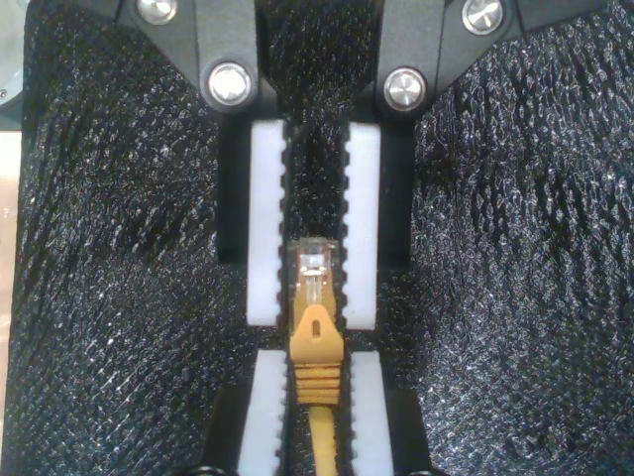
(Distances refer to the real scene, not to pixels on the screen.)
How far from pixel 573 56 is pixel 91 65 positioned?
1.055 feet

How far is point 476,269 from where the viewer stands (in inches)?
15.33

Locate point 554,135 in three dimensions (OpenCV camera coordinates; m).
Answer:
(0.146, -0.064, 0.385)

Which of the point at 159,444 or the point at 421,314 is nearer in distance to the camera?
the point at 159,444

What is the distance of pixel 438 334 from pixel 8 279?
31.3 centimetres

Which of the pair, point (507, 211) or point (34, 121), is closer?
point (507, 211)

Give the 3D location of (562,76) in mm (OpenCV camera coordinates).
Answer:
(151, -101, 386)

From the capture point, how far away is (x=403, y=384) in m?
0.387

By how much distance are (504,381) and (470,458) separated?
2.06 inches

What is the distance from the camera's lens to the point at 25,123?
0.429 metres

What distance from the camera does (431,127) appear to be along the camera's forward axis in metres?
0.392

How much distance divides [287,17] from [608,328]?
0.948ft

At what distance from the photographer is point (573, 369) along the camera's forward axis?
1.246 feet

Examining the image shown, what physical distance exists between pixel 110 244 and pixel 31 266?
0.196 ft

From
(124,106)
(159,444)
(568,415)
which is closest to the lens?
(159,444)

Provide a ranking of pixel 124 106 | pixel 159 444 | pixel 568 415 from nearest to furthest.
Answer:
pixel 159 444
pixel 568 415
pixel 124 106

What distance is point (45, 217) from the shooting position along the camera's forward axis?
1.387 feet

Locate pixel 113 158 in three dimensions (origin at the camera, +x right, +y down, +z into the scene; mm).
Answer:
(-145, -53, 417)

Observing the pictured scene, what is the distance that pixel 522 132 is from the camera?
15.21 inches

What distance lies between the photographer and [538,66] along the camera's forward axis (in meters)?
0.388

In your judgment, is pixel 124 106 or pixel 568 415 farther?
pixel 124 106

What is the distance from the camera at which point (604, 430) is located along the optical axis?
0.374 m

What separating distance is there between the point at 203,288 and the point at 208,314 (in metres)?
0.018
